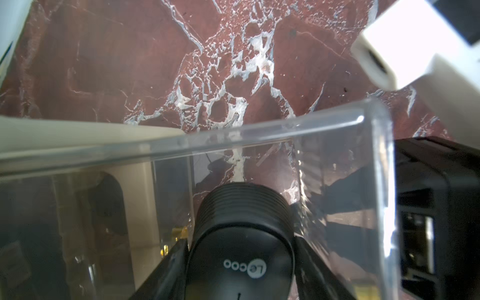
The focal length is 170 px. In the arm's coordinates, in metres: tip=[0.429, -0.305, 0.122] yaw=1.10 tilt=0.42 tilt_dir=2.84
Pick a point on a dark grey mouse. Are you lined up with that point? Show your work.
Dark grey mouse: at (243, 234)
Spot straight below the gripper: (239, 244)
Error right in the picture ≈ 0.003 m
Error up in the picture ≈ 0.017 m
Picture right, in the arm's axes = (cos(yaw), sin(yaw)) = (cos(1.10), sin(1.10)) = (0.454, 0.891)
Picture up, in the arm's axes = (-sin(yaw), cos(yaw)) = (-0.891, 0.454)
Move = error right × picture right + error up × picture up = 0.003 × (0.454, 0.891) + 0.017 × (-0.891, 0.454) = (-0.014, 0.010) m
Goal = tip + move = (0.429, -0.305) + (-0.014, 0.010) = (0.415, -0.295) m
Length of the move = √((-0.014)² + 0.010²) = 0.017 m
Lined up (within 0.02 m)? 0.017 < 0.02, so yes
